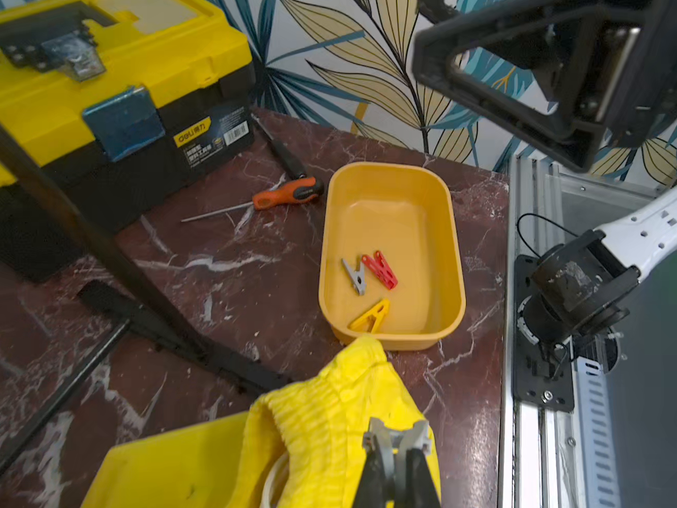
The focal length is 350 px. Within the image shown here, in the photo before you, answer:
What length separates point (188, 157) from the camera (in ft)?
1.70

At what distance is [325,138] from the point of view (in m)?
0.62

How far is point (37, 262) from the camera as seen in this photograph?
445 mm

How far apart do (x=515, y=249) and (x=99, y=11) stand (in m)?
0.59

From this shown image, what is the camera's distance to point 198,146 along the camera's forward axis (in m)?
0.52

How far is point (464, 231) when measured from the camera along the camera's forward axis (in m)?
0.51

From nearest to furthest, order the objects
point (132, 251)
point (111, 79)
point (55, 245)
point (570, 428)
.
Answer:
point (570, 428)
point (111, 79)
point (55, 245)
point (132, 251)

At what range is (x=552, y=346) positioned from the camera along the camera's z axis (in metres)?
0.39

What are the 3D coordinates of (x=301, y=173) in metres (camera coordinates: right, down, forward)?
(-0.050, -0.113, 0.547)

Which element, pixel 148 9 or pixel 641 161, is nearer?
pixel 148 9

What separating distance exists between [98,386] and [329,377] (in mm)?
294

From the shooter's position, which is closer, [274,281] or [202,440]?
[202,440]

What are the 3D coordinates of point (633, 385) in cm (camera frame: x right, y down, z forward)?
(36.9, 15.4, 37.5)

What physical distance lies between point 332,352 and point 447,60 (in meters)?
0.34

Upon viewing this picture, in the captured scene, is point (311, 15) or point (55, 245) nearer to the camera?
point (55, 245)

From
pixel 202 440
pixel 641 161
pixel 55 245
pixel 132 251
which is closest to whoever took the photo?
pixel 202 440

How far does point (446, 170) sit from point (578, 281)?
1.065 feet

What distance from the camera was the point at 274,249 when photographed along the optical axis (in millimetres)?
494

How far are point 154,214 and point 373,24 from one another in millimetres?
404

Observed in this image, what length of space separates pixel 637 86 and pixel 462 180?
1.579ft

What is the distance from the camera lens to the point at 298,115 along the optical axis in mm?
705

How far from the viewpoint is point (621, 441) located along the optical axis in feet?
1.13

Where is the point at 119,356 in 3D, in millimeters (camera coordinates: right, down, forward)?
(-231, 105, 418)
